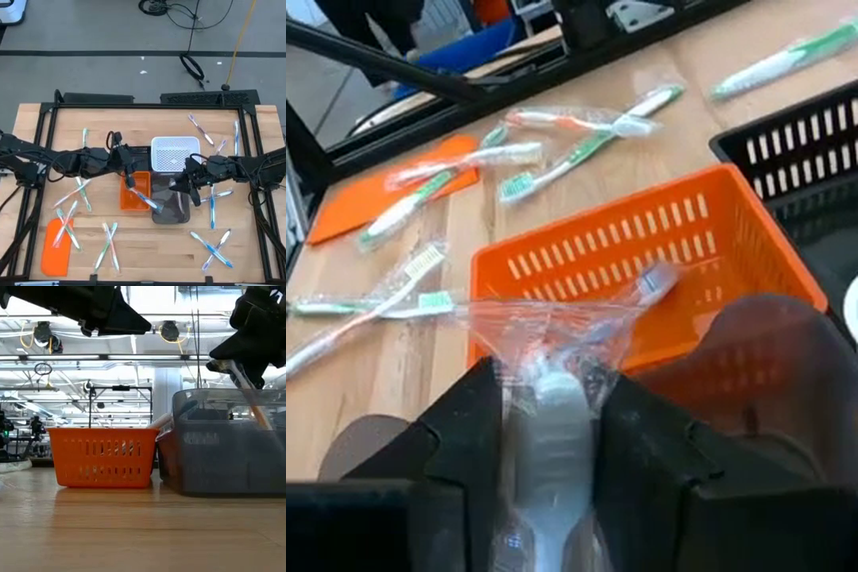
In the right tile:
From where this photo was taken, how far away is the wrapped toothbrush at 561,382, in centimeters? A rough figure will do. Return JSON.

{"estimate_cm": 9}

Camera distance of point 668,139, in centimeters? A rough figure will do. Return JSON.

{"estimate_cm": 42}

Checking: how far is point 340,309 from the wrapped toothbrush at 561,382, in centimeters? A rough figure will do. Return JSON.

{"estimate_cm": 37}

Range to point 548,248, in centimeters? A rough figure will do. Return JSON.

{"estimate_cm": 31}

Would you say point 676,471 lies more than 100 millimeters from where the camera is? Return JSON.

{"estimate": false}

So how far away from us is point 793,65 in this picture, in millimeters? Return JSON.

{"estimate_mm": 430}

